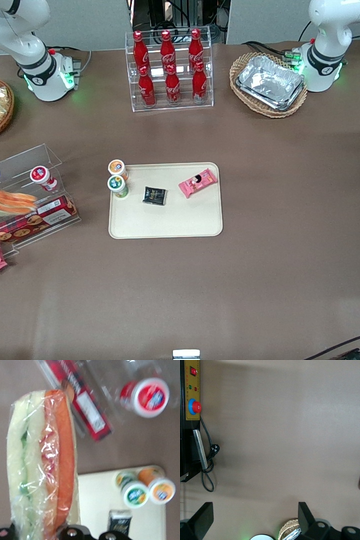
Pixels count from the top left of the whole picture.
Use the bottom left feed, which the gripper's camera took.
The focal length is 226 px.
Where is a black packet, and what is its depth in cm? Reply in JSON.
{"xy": [120, 521], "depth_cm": 56.3}
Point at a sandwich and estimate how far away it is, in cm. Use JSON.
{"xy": [42, 483], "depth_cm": 15.1}
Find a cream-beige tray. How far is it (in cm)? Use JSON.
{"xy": [102, 500], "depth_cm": 57.8}
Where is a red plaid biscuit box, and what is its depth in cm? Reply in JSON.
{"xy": [70, 383], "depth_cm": 39.8}
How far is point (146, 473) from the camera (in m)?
0.536
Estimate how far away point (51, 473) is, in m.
0.156
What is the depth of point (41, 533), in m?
0.133
